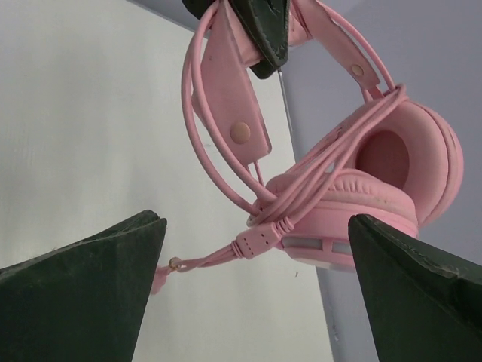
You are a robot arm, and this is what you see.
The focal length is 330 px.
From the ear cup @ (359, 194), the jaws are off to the left as seen in the photo.
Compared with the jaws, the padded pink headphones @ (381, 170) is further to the right in the image.
